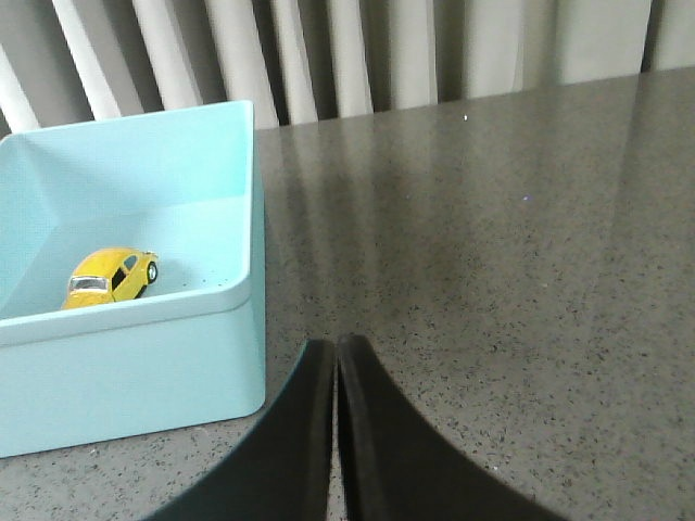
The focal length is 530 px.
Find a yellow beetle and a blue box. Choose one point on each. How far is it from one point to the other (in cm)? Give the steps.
Yellow beetle: at (114, 274), depth ≈ 40.7 cm
Blue box: at (165, 183), depth ≈ 56.0 cm
Gap in the image plane ≈ 8.5 cm
Depth gap = 56.0 - 40.7 = 15.3 cm
Distance = √(gap in the image plane² + depth gap²) = √(8.5² + 15.3²) = 17.5 cm
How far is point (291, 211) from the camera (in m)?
0.543
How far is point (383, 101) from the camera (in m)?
0.768
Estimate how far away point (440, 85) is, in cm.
76.5
